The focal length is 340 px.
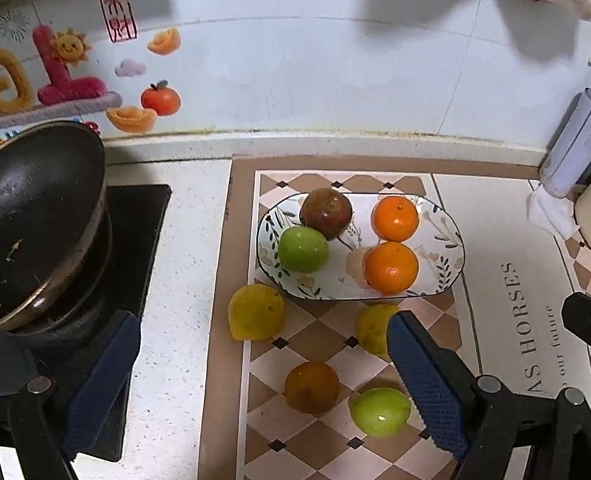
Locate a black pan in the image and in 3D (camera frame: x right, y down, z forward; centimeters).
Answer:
[16,223], at (-40.2, -1.7, 37.0)

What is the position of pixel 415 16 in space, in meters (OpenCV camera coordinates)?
(0.161, -0.279, 0.345)

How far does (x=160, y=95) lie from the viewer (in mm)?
437

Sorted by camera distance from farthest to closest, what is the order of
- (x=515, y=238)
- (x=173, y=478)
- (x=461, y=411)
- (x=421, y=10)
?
(x=515, y=238) → (x=421, y=10) → (x=173, y=478) → (x=461, y=411)

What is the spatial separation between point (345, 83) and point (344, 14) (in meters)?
0.107

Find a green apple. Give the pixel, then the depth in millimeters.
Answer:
[303, 248], 383 millimeters

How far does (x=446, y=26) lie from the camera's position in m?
0.353

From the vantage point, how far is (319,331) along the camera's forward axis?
38.9 centimetres

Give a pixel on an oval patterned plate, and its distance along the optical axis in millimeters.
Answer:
[441, 274], 417 millimeters

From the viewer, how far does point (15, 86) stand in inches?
14.53

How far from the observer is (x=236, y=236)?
17.83 inches

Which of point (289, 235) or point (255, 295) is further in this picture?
point (289, 235)

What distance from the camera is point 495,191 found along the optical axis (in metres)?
0.520

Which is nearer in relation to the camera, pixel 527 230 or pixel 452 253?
pixel 452 253

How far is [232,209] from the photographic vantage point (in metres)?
0.478

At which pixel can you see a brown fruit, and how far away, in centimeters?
(312, 387), 30.8 centimeters

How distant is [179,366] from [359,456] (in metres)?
0.226

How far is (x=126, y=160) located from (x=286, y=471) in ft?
1.726

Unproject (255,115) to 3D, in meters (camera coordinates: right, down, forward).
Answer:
(-0.059, -0.187, 0.485)

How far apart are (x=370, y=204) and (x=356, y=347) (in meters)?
0.199

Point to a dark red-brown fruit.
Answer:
[326,213]

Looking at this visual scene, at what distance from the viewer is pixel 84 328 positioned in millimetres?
363
